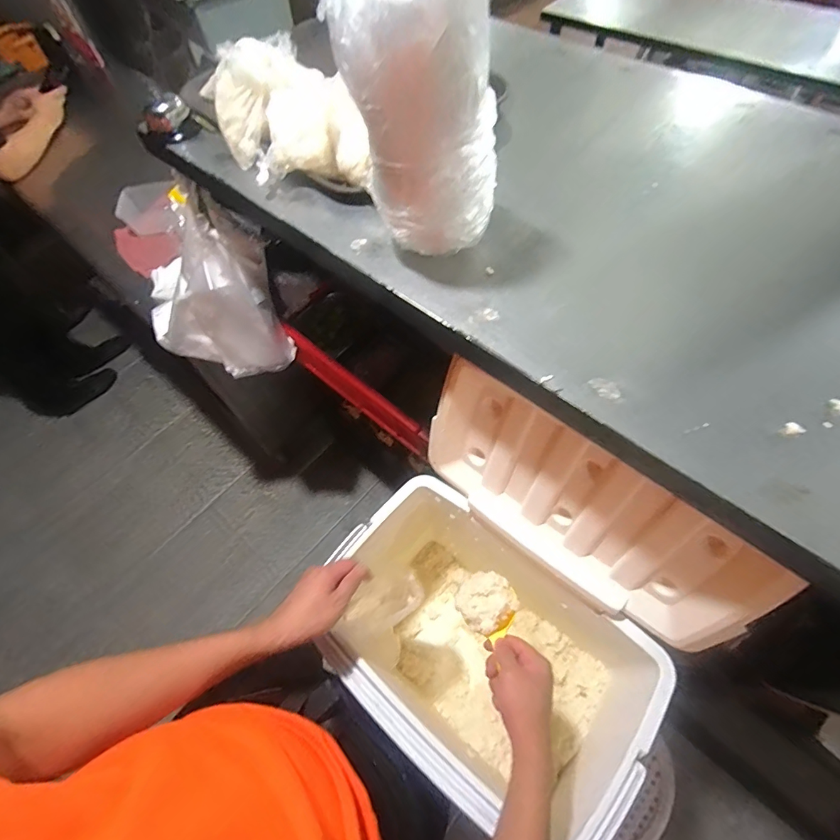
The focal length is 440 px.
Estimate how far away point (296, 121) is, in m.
0.527
